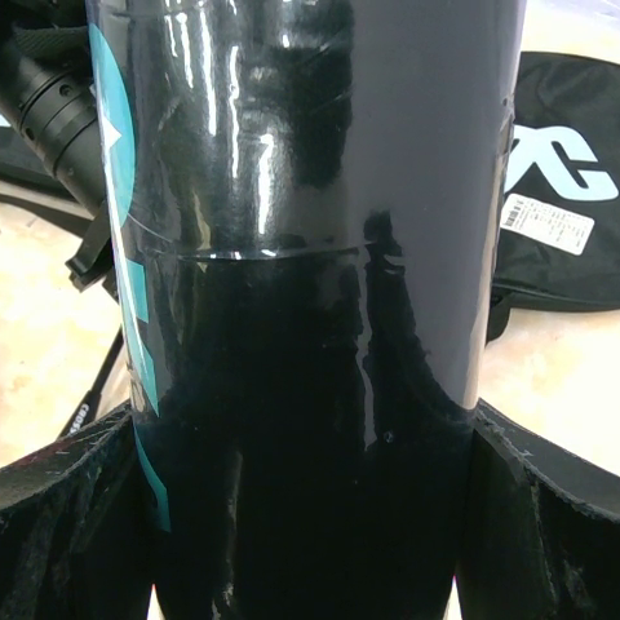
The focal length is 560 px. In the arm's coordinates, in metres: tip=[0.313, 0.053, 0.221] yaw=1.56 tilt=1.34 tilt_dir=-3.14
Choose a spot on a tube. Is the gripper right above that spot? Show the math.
Tube: at (306, 115)
Spot straight below the gripper: (309, 390)
Offset right in the image ≈ 0.004 m
Offset up in the image ≈ 0.003 m
Image right, in the arm's axes = (cos(yaw), sin(yaw)) = (cos(1.56), sin(1.56)) = (0.011, 1.000)
Image up, in the arm's axes = (-sin(yaw), cos(yaw)) = (-1.000, 0.011)
Move = offset right · image right + offset up · image up = 0.004 · (0.011, 1.000) + 0.003 · (-1.000, 0.011) = (-0.003, 0.004) m
Target = tip + move = (0.313, 0.053) + (-0.003, 0.004) = (0.310, 0.057) m
Length of the move = √((-0.003)² + 0.004²) = 0.005 m
Lined up (within 0.02 m)? 0.005 < 0.02, so yes
